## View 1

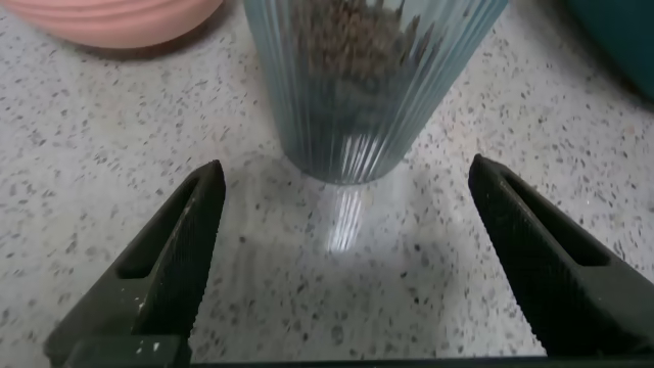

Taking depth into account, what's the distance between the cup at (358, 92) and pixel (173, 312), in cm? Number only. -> 7.9
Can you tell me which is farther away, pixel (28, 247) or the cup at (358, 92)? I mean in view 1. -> pixel (28, 247)
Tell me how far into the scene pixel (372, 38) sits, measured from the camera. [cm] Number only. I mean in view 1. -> 8.4
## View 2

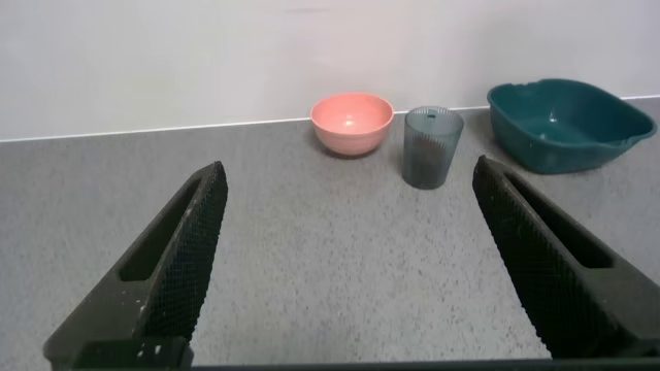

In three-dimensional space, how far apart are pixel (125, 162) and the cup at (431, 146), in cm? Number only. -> 55.3
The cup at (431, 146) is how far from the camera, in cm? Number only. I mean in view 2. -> 47.8
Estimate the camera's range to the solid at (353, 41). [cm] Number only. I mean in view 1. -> 8.6
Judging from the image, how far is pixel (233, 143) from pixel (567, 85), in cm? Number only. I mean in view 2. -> 64.8
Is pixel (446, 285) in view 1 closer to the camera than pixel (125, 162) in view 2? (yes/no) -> yes
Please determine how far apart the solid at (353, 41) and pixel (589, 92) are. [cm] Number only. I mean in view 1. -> 18.6
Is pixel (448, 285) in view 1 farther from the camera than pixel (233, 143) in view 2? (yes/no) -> no
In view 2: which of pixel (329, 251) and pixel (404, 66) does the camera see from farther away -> pixel (404, 66)
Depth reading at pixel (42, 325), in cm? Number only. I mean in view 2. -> 38.1
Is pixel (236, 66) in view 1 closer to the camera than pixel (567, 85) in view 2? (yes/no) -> yes
